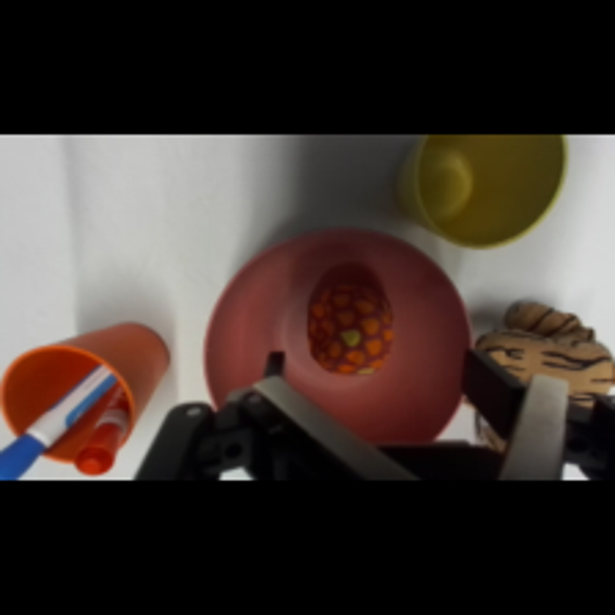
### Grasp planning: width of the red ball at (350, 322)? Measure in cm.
5.7

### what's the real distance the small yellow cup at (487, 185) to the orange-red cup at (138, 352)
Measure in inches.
10.5

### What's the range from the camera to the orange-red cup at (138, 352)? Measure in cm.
22.8

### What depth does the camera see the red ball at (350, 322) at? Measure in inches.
8.7

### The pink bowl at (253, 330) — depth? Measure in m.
0.252

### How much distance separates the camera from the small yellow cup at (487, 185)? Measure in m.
0.228

